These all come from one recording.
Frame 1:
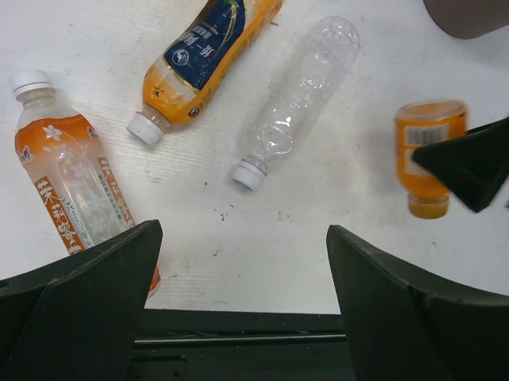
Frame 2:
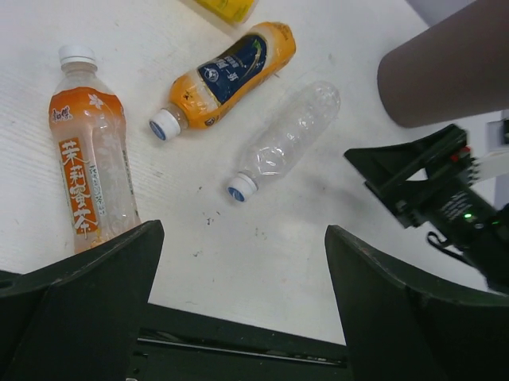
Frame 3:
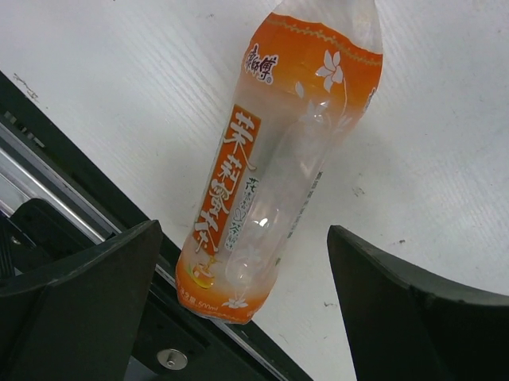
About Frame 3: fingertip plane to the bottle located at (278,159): 22 mm
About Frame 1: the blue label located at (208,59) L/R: left
